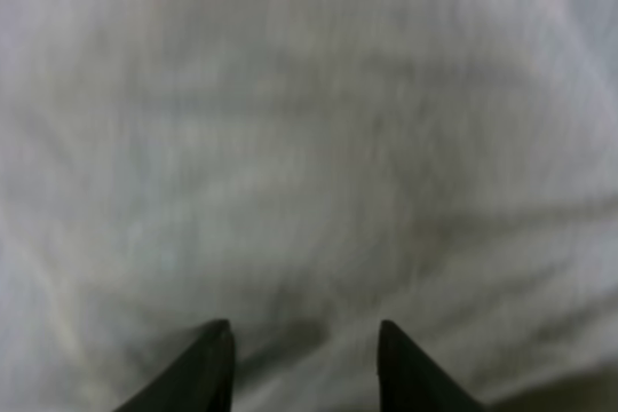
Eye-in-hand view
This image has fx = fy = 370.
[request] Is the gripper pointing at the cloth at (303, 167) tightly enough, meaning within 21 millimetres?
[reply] No.
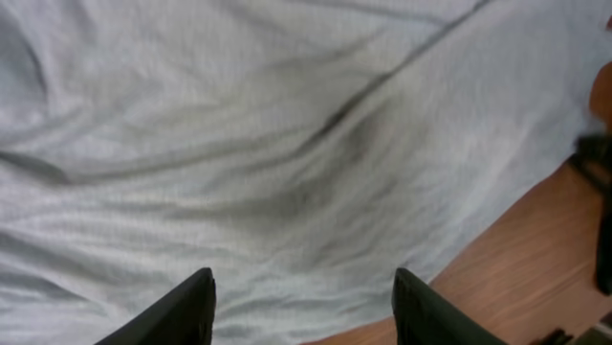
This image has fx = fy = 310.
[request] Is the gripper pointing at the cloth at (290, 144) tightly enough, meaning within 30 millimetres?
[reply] Yes.
